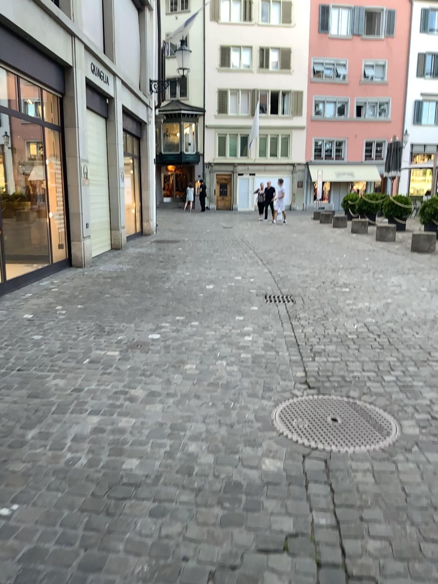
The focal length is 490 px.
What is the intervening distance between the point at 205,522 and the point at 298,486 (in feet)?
1.61

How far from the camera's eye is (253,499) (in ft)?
6.79

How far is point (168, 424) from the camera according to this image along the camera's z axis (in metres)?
2.73

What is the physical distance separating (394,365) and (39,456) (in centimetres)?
262

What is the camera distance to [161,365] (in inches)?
144

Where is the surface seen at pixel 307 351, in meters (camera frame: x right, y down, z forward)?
(0.75, 0.55, 4.08)

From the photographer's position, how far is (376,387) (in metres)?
3.30

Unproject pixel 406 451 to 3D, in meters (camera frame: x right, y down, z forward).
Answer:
(0.96, 0.85, 2.48)

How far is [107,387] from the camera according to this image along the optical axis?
10.5ft

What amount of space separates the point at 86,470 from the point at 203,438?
0.63m

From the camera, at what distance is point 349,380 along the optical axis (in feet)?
11.2

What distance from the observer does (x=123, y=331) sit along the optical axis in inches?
175

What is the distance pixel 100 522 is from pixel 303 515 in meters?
0.81

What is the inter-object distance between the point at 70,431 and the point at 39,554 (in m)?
0.91

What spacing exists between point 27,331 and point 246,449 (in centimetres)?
267

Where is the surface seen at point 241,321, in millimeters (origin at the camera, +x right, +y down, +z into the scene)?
(239, 364, 4902)

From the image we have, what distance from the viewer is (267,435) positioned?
264 centimetres

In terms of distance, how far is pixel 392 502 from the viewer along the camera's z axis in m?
2.06
